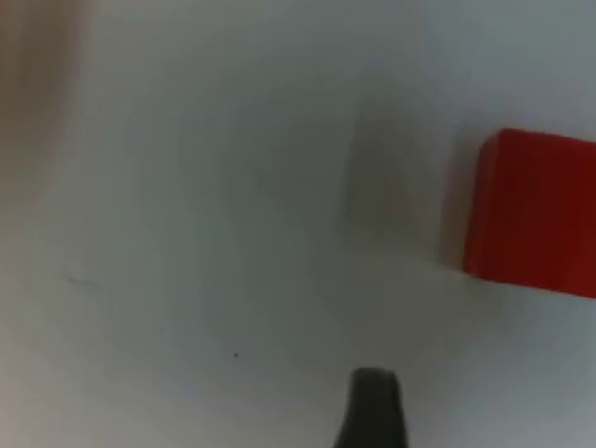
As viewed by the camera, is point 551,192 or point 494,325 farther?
point 494,325

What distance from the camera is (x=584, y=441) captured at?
0.939ft

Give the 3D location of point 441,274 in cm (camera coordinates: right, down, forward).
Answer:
(5.5, 1.9, 29.5)

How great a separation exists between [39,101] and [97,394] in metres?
0.12

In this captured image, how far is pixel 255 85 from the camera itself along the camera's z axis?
0.31 m

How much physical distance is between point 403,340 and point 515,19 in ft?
0.43

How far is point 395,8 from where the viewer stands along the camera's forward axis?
30.2cm

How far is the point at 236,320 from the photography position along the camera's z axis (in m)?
0.30

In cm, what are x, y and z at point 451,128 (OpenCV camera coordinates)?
(6.0, -3.7, 29.7)

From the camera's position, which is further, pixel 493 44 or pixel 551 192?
pixel 493 44

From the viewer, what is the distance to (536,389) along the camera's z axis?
0.949 feet

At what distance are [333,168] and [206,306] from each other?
0.07 meters

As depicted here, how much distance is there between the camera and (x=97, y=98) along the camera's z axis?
0.31 metres

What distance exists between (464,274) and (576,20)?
0.11 meters

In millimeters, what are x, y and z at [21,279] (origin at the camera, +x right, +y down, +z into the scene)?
(-112, 22, 313)

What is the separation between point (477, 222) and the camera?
262mm

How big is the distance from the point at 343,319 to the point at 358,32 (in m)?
0.11

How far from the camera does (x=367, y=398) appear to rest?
0.10m

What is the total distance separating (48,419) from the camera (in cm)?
31.0

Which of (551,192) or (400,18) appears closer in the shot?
(551,192)

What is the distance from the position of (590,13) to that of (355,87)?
0.305 feet
